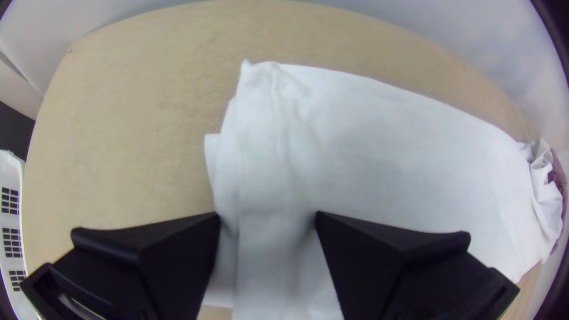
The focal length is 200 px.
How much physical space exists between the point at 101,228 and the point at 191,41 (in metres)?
0.17

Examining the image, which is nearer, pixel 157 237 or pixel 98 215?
pixel 157 237

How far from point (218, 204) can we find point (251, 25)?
5.72 inches

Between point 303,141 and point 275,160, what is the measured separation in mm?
20

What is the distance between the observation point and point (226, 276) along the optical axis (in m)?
0.10

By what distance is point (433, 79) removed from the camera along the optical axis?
5.28 inches

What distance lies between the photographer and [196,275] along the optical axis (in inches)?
2.81

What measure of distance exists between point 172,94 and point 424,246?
163 millimetres

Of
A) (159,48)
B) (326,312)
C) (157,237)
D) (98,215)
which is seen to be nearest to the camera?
(157,237)

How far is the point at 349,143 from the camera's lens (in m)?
0.12

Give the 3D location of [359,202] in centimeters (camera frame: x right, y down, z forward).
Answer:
(5.3, 2.3, 11.1)

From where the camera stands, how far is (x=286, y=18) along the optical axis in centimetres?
14.6

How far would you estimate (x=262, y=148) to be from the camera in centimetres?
11.2

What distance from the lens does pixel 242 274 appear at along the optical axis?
0.10 metres

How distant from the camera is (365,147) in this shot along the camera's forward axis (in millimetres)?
117

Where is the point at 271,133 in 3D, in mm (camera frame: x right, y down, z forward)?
(1, -17, 115)

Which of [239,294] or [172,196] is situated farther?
[172,196]

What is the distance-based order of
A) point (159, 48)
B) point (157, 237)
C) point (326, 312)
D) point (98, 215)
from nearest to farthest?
1. point (157, 237)
2. point (326, 312)
3. point (98, 215)
4. point (159, 48)

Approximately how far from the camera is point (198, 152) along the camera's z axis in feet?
0.40

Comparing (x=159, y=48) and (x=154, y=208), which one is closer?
(x=154, y=208)

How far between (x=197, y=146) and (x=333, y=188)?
8.6 cm

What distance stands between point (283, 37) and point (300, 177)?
0.11m

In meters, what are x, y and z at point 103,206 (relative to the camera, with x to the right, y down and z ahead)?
(-0.129, 0.033, 0.117)
